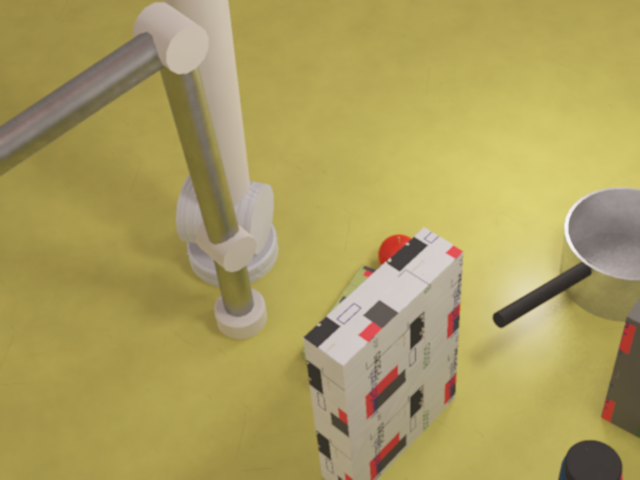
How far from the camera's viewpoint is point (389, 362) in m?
1.13

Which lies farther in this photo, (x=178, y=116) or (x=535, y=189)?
(x=535, y=189)

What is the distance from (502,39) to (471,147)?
0.29 meters

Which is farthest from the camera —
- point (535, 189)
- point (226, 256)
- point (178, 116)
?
point (535, 189)

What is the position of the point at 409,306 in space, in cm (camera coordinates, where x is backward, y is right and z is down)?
(-109.5, 9.6, 7.1)

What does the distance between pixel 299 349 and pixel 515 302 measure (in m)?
0.31

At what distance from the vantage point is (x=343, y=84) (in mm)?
1792

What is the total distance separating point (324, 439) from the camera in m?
1.21

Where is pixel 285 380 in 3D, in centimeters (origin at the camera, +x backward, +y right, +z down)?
(-139.3, -4.7, 19.1)

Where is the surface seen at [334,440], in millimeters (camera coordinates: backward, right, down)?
(-1186, 17, 232)

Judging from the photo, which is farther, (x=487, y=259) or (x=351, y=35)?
(x=351, y=35)

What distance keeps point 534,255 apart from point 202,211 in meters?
0.52

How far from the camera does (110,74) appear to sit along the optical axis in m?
1.05

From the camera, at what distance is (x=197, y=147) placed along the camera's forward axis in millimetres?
1175

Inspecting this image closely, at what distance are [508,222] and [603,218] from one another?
0.14m

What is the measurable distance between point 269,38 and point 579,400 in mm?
911

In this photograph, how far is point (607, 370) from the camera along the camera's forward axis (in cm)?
136.8

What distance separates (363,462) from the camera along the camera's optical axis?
1219mm

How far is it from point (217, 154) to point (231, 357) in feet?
1.13

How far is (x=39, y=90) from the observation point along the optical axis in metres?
1.84

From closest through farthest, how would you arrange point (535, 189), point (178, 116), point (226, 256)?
1. point (178, 116)
2. point (226, 256)
3. point (535, 189)

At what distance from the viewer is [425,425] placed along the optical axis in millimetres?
1320
